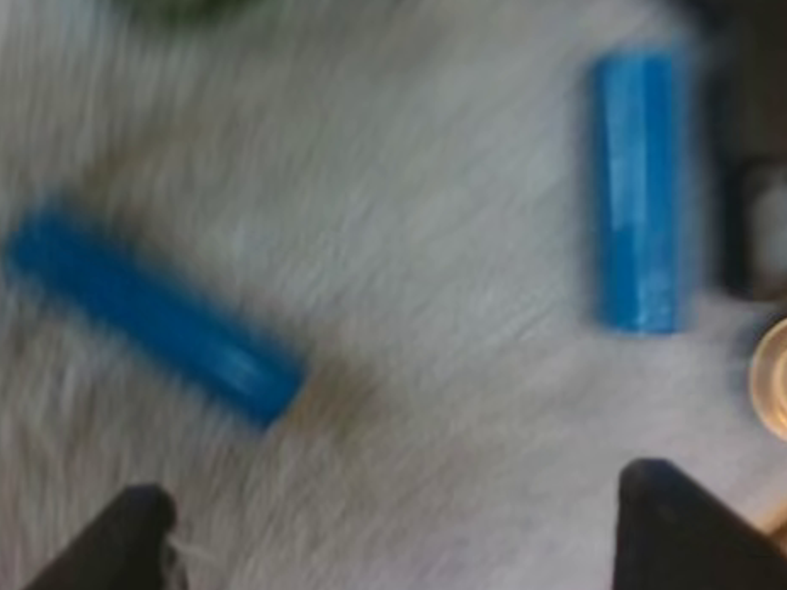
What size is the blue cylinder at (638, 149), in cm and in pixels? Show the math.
Actual size ≈ 6.1 cm
Endpoints: (636, 49), (644, 332)
Size in pixels = √((644 - 636)² + (332 - 49)²) = 283 px
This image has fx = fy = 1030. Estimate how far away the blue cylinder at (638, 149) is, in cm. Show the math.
Distance from the camera = focal length · actual size / size in pixels = 1030 · 6.1 / 283 = 22.2 cm
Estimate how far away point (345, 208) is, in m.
0.225
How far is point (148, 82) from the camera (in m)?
0.219
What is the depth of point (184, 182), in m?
0.219
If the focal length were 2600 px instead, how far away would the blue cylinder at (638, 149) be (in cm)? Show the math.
Distance from the camera = focal length · actual size / size in pixels = 2600 · 6.1 / 283 = 56.0 cm
